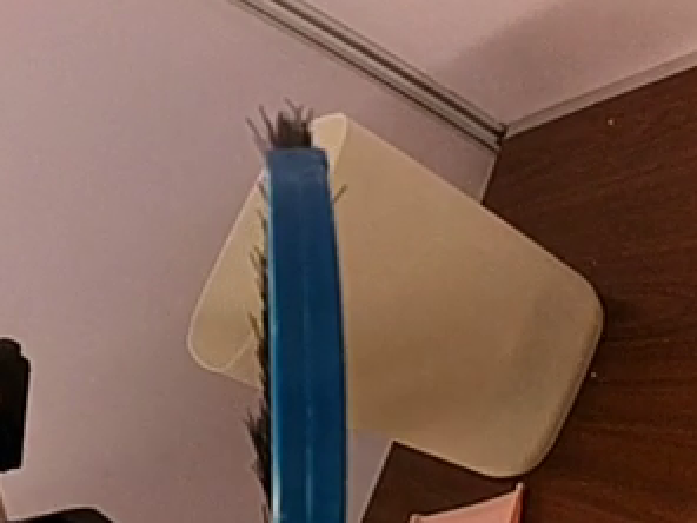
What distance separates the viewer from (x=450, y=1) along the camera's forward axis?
785 mm

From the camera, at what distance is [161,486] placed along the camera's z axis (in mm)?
788

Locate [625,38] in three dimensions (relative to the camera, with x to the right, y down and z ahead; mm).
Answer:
(266, -213, 716)

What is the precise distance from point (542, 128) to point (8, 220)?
0.58 meters

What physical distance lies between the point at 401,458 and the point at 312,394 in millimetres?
746

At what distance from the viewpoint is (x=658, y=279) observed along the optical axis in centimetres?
59.0

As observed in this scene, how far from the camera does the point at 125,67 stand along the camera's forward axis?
825 mm

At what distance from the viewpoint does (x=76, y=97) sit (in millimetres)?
800

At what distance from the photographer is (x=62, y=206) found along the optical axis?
30.76 inches

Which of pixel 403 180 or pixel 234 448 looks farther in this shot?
pixel 234 448

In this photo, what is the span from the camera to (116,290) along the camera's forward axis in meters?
0.80

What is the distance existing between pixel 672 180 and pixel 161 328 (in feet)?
1.69

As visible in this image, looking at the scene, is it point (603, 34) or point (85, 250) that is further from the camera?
point (85, 250)

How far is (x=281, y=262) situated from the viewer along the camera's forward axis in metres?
0.09

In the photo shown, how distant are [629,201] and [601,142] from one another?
0.325 feet

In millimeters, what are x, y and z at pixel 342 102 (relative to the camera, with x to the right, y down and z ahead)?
(-6, -186, 927)

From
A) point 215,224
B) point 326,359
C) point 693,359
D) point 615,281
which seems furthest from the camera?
point 215,224

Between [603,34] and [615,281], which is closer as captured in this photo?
[615,281]

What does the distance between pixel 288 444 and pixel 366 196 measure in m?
0.44

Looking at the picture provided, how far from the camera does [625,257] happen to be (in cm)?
63.7

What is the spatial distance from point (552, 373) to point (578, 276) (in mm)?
86

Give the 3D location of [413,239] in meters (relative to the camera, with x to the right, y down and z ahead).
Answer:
(0.043, -0.015, 0.536)

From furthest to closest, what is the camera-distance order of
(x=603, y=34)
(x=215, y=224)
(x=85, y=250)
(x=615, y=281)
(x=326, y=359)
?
1. (x=215, y=224)
2. (x=85, y=250)
3. (x=603, y=34)
4. (x=615, y=281)
5. (x=326, y=359)
